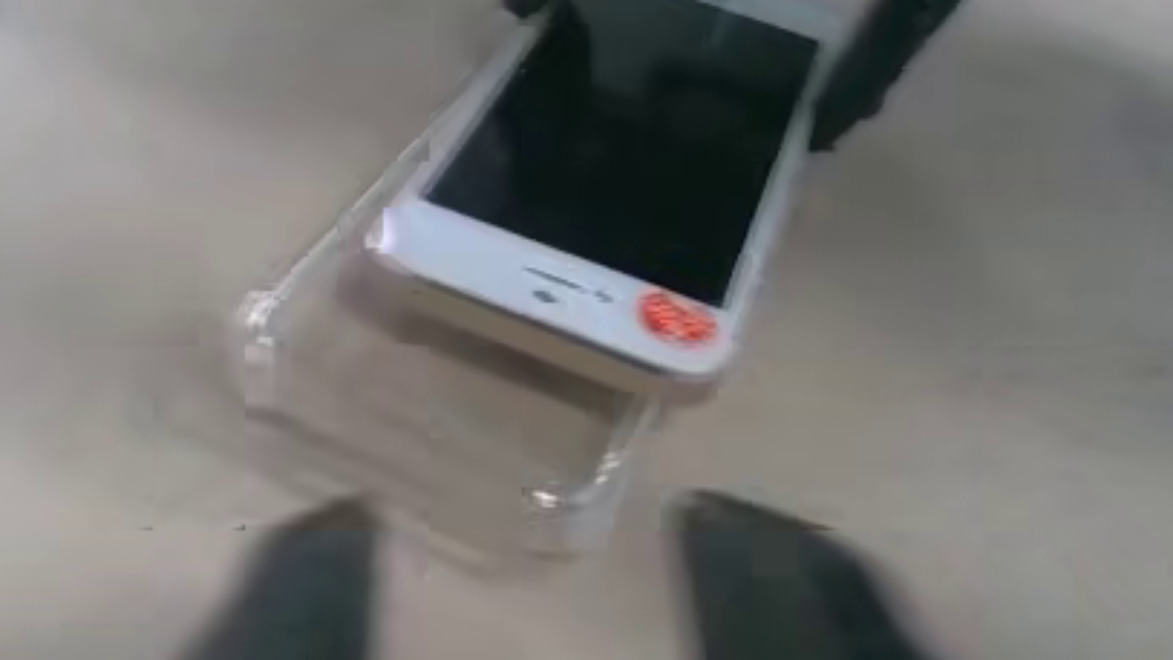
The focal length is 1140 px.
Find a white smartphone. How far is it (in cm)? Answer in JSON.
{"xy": [598, 211], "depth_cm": 17.5}
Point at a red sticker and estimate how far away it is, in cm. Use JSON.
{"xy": [681, 324], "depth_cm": 16.0}
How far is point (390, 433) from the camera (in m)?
0.155
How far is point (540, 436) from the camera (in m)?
0.160
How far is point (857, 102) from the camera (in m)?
0.198
